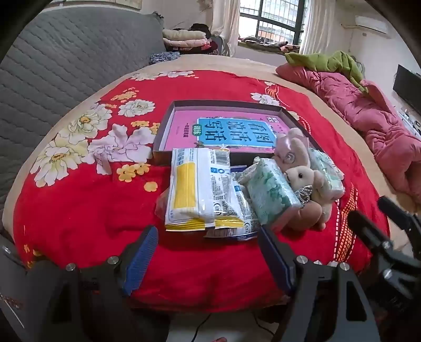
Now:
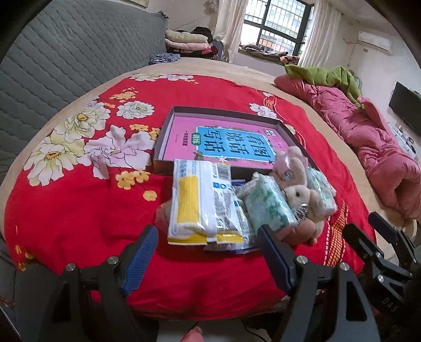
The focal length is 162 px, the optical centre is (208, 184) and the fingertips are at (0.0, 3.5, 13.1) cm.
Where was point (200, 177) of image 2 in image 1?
[197, 163]
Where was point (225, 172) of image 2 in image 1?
[223, 157]
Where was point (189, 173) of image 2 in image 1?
[186, 160]
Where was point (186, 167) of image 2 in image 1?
[184, 155]
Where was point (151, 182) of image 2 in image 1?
[151, 173]
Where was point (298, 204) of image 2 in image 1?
[301, 186]
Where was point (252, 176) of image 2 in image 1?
[253, 161]
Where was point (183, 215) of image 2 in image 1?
[180, 201]
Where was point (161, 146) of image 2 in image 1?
[161, 138]
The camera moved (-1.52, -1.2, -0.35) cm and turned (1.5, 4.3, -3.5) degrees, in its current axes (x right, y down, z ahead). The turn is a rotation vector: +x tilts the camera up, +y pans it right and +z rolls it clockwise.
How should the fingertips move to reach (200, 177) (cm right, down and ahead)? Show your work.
Match in image 1: (197, 163)
Lens distortion: small
With the camera's turn undone = (197, 163) rotated by (-1.5, -4.3, 3.5) degrees = (186, 166)
Shift in x = 186 - 200 = -14 px
Pixels from centre = 186 - 208 = -22 px
Depth = (focal length × move right - pixels from centre × move ahead) / shift = (162 × (-1.52) - (-22) × (-0.35)) / (-14) = (-246.24 - 7.7) / (-14) = -253.94 / (-14) = 18.1 cm
Right of the camera = (x - centre x) × depth / focal length = (200 - 208) × 18.1 / 162 = -0.9 cm
Down from the camera = (y - centre y) × depth / focal length = (177 - 184) × 18.1 / 162 = -0.8 cm
From the fingertips = (right, down, depth) - fingertips = (-0.9, -0.8, 18.1) - (0.0, 3.5, 13.1) = (-0.9, -4.3, 5.0) cm
Between the fingers? no
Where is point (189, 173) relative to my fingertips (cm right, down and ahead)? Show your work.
Match in image 1: (186, 160)
Lens distortion: small
With the camera's turn undone = (186, 160) rotated by (-1.5, -4.3, 3.5) degrees = (175, 162)
Shift in x = 175 - 189 = -14 px
Pixels from centre = 175 - 208 = -33 px
Depth = (focal length × move right - pixels from centre × move ahead) / shift = (162 × (-1.52) - (-33) × (-0.35)) / (-14) = (-246.24 - 11.55) / (-14) = -257.79 / (-14) = 18.4 cm
Right of the camera = (x - centre x) × depth / focal length = (189 - 208) × 18.4 / 162 = -2.2 cm
Down from the camera = (y - centre y) × depth / focal length = (173 - 184) × 18.4 / 162 = -1.2 cm
From the fingertips = (right, down, depth) - fingertips = (-2.2, -1.2, 18.4) - (0.0, 3.5, 13.1) = (-2.2, -4.7, 5.3) cm
Between the fingers? no
